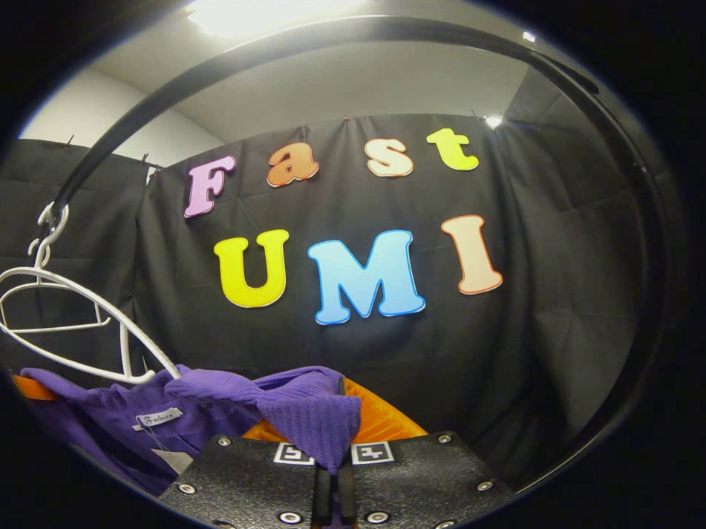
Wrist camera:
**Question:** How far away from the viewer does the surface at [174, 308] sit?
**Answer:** 30.6 in.

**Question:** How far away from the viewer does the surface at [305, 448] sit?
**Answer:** 2.3 in.

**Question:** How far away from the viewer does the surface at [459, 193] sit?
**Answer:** 32.2 in.

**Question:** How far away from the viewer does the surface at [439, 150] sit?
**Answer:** 34.3 in.

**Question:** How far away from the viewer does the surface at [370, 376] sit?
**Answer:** 26.9 in.

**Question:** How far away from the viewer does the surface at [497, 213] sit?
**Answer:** 30.8 in.

